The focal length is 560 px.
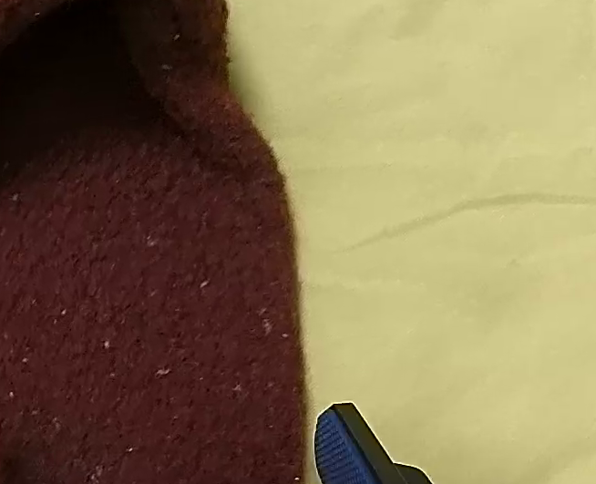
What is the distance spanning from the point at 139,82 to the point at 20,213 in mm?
51

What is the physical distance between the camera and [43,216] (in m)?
0.142

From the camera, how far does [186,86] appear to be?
14.5 cm

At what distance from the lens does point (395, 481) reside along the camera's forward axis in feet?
0.299

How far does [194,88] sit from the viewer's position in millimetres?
146

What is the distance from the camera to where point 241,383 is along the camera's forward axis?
135 millimetres

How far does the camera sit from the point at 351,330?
0.481ft

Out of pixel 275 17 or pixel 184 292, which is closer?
pixel 184 292

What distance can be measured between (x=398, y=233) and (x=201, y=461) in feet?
0.260

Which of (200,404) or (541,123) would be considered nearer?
(200,404)

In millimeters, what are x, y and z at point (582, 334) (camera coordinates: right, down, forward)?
(88, 26, 153)

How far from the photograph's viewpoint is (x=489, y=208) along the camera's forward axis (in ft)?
0.524

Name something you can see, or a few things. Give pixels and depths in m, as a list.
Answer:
- yellow sheet (518, 148): 0.166 m

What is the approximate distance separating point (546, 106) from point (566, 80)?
0.053 feet

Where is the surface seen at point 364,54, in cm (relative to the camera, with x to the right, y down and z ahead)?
(2.3, -5.8, 16.9)

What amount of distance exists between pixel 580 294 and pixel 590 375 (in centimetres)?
2.4

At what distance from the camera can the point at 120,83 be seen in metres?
0.153
